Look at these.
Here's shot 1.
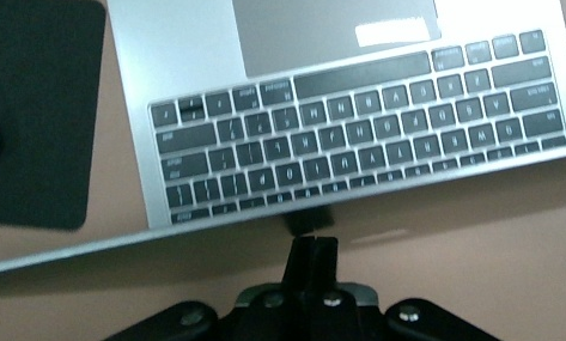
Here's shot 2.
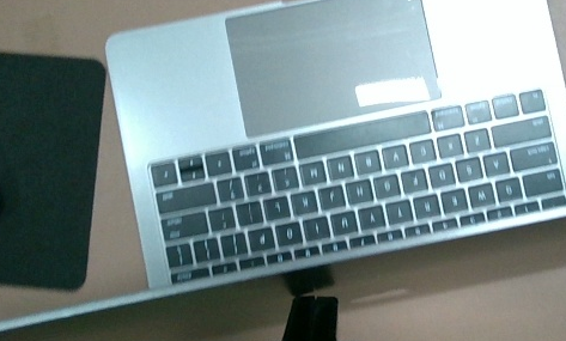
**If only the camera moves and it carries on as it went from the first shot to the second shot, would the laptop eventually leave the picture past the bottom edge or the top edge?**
the bottom edge

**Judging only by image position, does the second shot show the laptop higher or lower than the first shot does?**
lower

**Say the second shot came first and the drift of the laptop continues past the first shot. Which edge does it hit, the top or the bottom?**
the top

